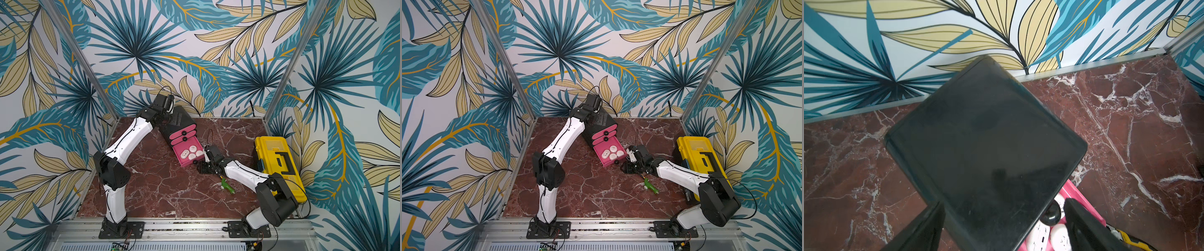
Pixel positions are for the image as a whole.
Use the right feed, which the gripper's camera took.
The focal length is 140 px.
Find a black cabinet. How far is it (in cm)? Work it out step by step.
Position in the image: (987, 140)
Edges: (937, 90), (1040, 215)
Size in pixels = √((1040 - 937)² + (215 - 90)²) = 162 px
Real size ≈ 19.0 cm
Distance = focal length × real size / size in pixels = 140 × 19.0 / 162 = 16.4 cm
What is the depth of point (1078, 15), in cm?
31.1
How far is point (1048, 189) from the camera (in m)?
0.157
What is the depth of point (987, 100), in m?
0.188
